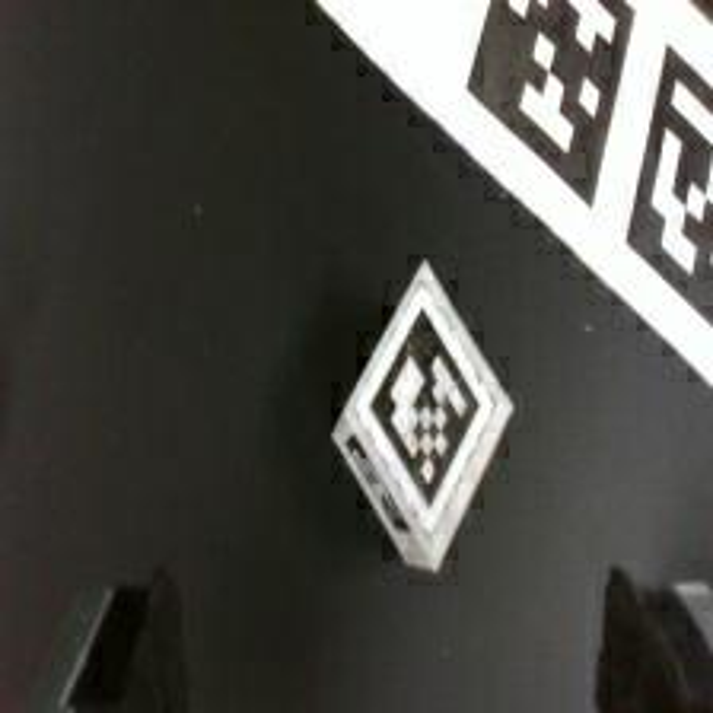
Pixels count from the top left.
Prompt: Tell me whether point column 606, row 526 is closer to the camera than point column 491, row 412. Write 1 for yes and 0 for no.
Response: 0

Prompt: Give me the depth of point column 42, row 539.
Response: 13.3 centimetres, roughly.

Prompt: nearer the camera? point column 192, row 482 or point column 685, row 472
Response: It looks like point column 192, row 482 is nearer.

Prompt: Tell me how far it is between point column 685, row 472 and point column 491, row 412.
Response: roughly 8.4 centimetres

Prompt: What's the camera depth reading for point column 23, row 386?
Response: It's about 13.6 centimetres away.

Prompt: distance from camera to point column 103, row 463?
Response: Around 13.7 centimetres.

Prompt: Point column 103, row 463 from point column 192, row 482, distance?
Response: My estimate is 2.4 centimetres.

